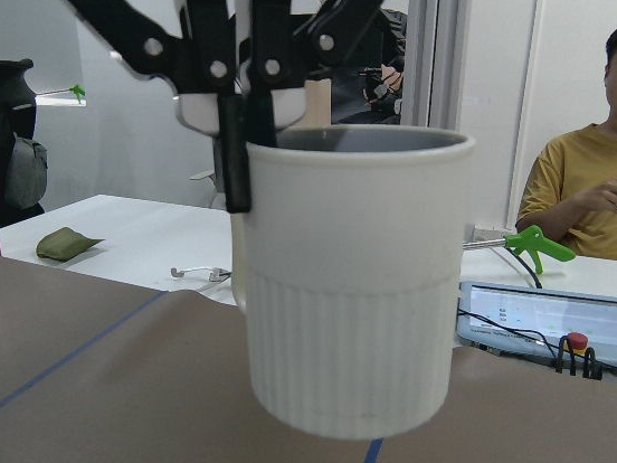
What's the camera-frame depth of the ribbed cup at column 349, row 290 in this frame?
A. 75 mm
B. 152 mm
B.
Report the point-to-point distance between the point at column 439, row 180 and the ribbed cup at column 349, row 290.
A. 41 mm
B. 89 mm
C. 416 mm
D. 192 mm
A.
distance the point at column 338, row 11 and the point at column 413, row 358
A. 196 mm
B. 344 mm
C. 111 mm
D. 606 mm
C.
